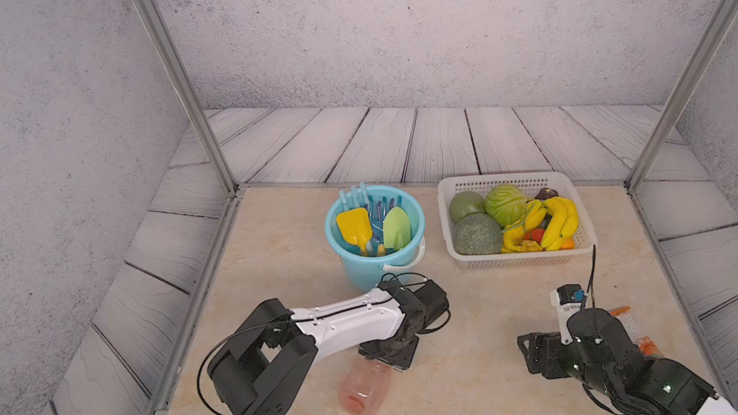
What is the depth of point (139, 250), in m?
0.857
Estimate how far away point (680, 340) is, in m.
0.927
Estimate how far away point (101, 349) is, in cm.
74.9
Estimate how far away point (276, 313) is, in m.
0.497
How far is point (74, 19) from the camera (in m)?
0.697
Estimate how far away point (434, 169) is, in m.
1.237
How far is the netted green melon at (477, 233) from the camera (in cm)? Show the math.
Actual size ≈ 9.7 cm
Edge pixels: (477, 212), (477, 254)
Apparent size = 254 − 212 = 42 px
Focal length ≈ 430 px
Distance from the camera = focal length × actual size / apparent size = 430 × 9.7 / 42 = 99.3 cm
